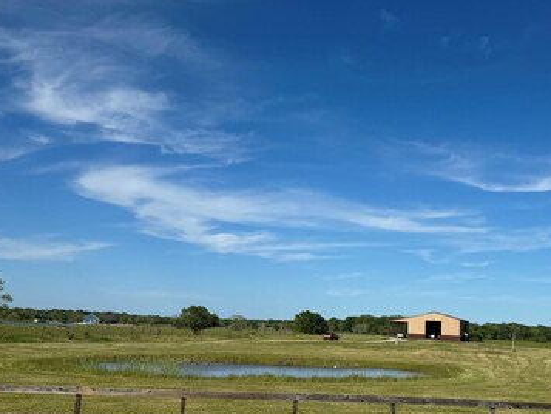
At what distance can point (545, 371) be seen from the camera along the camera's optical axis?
56581 mm

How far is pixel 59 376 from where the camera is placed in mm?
38228

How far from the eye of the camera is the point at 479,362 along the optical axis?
222 ft

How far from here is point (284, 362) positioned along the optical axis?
196 feet

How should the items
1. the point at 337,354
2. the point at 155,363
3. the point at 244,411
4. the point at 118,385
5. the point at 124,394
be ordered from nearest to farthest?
the point at 124,394 < the point at 244,411 < the point at 118,385 < the point at 155,363 < the point at 337,354

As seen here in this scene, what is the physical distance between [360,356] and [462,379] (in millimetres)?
26222

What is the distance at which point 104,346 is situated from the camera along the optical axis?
7194cm

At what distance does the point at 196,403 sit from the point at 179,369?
22.8m

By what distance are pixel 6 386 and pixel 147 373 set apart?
87.2 ft

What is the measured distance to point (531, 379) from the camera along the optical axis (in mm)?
47257

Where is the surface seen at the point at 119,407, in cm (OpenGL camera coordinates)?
(-516, -672, -2540)

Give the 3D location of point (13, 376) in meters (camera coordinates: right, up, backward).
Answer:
(-12.46, -8.14, -36.96)

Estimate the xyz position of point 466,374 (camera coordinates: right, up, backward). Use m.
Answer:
(13.69, -12.03, -51.41)

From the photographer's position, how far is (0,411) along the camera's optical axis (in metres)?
23.2

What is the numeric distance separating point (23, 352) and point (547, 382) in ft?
125

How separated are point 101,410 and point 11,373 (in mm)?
16474

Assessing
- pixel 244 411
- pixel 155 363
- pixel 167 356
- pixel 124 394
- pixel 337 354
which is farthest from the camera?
pixel 337 354

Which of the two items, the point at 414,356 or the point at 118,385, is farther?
the point at 414,356

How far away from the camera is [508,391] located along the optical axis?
36.4m

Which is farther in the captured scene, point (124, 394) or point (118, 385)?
point (118, 385)

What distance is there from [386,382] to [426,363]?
69.5ft

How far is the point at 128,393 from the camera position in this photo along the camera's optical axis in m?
16.9
